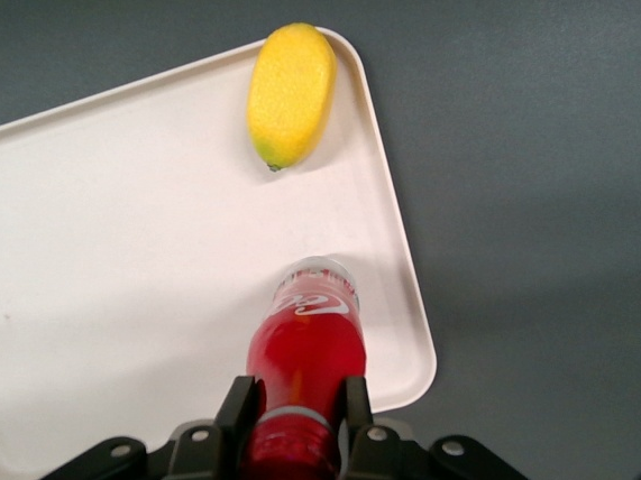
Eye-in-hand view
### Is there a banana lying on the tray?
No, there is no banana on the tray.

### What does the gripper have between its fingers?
A red bottle

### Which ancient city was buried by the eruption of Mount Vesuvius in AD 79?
Pompeii was buried by the eruption of Mount Vesuvius in AD 79.

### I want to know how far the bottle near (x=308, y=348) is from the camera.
150 mm.

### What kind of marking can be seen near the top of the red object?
It has white, curly script-style lettering on it.

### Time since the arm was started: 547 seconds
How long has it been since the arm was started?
547 seconds

